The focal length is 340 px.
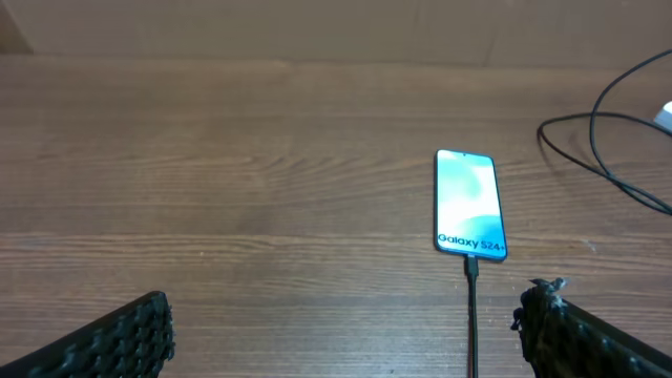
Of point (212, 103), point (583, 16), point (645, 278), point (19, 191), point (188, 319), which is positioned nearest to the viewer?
point (188, 319)

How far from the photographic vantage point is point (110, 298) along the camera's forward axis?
316 millimetres

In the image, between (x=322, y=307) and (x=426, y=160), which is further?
(x=426, y=160)

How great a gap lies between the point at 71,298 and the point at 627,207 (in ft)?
2.03

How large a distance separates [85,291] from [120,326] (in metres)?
0.33

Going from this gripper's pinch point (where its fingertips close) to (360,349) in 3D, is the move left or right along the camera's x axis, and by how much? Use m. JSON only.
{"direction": "right", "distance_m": 0.022}

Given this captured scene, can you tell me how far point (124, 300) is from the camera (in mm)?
315

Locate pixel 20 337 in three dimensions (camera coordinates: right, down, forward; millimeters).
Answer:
(-271, 127, 291)

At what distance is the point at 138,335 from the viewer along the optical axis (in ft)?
0.21

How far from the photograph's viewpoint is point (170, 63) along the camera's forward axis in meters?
0.60

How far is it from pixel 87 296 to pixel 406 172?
367mm

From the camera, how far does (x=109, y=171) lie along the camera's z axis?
0.42 m

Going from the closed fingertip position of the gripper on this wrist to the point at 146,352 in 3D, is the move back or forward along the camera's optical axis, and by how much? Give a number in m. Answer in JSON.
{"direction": "back", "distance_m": 0.027}

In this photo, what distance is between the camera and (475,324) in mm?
309

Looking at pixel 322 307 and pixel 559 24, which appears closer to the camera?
pixel 322 307

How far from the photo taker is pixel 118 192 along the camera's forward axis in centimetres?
40.0

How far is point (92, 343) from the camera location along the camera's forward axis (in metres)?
0.06

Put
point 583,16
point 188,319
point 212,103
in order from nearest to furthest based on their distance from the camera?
point 188,319
point 212,103
point 583,16

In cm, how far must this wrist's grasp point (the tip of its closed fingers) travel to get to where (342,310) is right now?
23.7

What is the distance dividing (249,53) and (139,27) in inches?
7.21

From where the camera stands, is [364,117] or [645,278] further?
[364,117]

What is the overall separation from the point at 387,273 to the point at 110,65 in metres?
0.58

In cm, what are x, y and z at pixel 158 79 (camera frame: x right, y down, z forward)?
(-29.7, -18.3, 56.3)

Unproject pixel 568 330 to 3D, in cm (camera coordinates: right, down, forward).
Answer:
(5.5, 3.3, 8.0)

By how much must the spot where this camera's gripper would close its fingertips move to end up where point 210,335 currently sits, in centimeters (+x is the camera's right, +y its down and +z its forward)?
(-11.0, 9.5, 20.3)

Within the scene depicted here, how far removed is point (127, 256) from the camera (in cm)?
34.5

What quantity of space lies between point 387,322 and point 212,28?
21.24 inches
